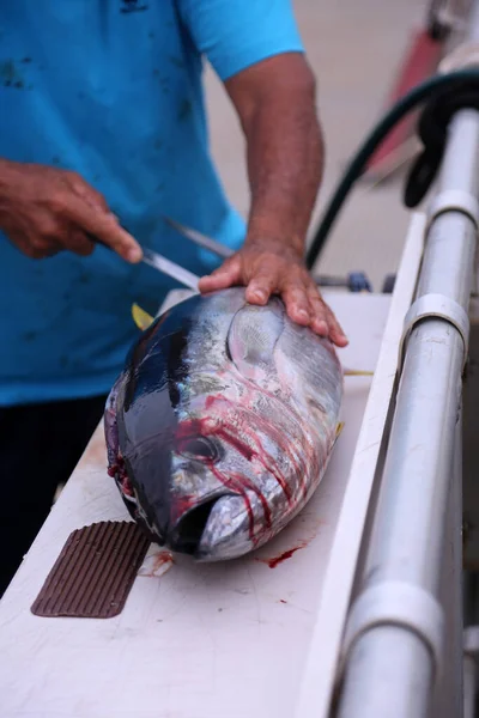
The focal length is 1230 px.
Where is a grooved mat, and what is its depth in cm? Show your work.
Pixel: (94, 572)
Edges: (44, 616), (138, 528)
Size in the image = √((138 - 44)² + (616 - 528)²) = 129 px
Actual size ≈ 11.7 cm
Depth = focal length · actual size / size in the image = 1230 · 11.7 / 129 = 111.6 cm
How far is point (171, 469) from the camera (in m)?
1.058
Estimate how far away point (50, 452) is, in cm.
163.8
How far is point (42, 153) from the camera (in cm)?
150.4
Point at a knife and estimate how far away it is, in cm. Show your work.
Pixel: (162, 266)
Edges: (89, 235), (198, 281)
Size in the image = √((198 - 89)² + (281 - 235)²) = 118 px
Actual size ≈ 14.1 cm
Depth = focal length · actual size / size in the image = 1230 · 14.1 / 118 = 147.0 cm
